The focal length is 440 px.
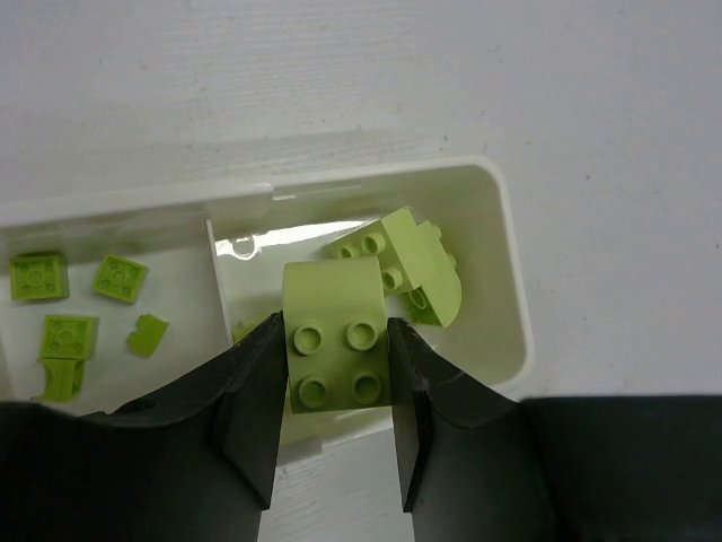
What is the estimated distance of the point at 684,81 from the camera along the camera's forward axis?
306mm

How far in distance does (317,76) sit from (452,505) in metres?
0.213

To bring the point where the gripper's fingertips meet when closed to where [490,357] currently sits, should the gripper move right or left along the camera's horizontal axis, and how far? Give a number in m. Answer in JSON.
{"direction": "right", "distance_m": 0.064}

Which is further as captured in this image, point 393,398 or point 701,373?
point 701,373

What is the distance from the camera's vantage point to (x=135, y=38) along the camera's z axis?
0.197 meters

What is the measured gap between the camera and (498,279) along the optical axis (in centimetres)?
19.2

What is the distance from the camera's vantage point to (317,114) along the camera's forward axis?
0.222 meters

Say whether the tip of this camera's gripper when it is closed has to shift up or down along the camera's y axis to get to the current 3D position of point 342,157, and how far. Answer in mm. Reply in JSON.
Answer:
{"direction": "up", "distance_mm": 77}

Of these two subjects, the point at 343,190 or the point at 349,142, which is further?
the point at 349,142

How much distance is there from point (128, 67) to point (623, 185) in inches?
11.46

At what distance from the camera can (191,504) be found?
6.3 centimetres

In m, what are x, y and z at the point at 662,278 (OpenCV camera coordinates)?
(0.201, 0.001, 0.293)

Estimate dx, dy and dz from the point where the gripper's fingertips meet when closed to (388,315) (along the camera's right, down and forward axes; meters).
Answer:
(0.019, 0.003, 0.078)

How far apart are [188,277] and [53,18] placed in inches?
4.87

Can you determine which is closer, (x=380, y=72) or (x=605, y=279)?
(x=380, y=72)

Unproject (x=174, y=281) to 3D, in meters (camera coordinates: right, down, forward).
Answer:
(-0.084, 0.002, 0.195)

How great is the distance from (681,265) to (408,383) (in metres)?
0.297

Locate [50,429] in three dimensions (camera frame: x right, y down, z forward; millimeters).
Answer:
(-27, 13, 37)

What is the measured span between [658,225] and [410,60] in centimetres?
19.9

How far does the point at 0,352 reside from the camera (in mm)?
172

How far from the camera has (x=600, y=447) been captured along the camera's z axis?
31 mm

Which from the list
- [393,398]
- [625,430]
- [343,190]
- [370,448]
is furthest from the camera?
[370,448]

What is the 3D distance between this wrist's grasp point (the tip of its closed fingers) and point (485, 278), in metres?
0.080

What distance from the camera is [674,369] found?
0.293 metres

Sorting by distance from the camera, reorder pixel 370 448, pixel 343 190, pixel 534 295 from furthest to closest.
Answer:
pixel 534 295, pixel 370 448, pixel 343 190

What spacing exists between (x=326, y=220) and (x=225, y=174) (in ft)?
0.172

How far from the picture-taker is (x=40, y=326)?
178 millimetres
